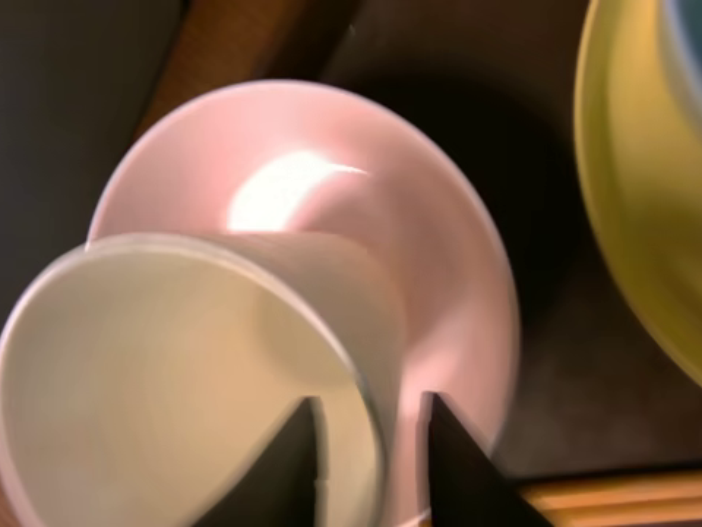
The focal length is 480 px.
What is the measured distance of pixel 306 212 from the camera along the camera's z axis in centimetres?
15.2

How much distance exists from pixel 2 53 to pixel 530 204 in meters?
0.154

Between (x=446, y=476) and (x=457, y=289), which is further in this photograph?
(x=457, y=289)

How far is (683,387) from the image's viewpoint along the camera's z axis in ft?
0.444

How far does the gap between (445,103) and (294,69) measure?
52mm

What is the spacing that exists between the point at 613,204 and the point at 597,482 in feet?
0.285

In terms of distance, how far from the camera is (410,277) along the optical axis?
5.78 inches

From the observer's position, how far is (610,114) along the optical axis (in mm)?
125

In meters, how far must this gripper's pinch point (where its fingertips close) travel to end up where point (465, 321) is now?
0.053

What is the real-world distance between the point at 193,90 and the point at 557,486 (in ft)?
0.603

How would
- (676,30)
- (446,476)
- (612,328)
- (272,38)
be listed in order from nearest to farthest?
(446,476), (676,30), (612,328), (272,38)

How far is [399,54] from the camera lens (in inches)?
5.85

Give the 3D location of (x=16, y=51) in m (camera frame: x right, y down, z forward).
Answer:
(-0.092, -0.059, 0.132)

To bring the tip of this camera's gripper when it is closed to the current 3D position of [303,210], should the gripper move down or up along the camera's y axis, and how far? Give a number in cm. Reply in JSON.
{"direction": "up", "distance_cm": 5.1}

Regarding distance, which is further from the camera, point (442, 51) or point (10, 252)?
point (10, 252)

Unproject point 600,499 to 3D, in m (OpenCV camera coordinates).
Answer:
(0.078, 0.073, 0.144)

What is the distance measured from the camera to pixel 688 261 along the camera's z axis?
0.127m

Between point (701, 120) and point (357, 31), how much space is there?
0.102 meters

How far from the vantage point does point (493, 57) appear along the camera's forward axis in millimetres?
141

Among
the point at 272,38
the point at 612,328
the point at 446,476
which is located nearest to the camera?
the point at 446,476

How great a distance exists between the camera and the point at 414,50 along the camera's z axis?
0.483 feet

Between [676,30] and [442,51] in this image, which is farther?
[442,51]

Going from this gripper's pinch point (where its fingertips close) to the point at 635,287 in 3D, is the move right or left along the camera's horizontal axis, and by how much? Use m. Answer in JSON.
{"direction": "right", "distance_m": 0.072}

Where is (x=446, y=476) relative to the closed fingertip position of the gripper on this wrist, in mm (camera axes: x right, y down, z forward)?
(11, -4, -28)

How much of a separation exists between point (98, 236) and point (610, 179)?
140 millimetres

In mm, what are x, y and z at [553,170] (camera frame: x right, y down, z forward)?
(60, -28, 139)

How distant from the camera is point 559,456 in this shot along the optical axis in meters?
0.149
